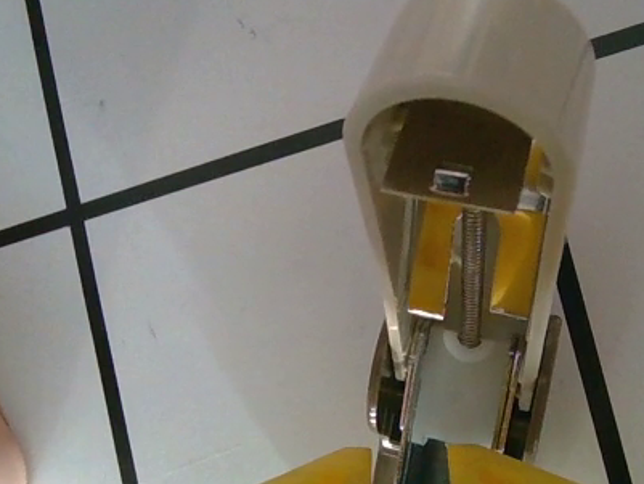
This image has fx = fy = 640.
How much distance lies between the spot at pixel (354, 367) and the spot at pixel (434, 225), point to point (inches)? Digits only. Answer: 2.1
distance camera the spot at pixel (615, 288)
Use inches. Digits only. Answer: 4.3
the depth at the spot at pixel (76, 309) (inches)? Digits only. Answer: 5.8
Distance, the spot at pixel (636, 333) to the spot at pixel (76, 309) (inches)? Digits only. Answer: 4.6
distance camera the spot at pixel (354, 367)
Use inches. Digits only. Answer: 4.9
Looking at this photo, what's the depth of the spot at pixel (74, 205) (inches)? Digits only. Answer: 5.9
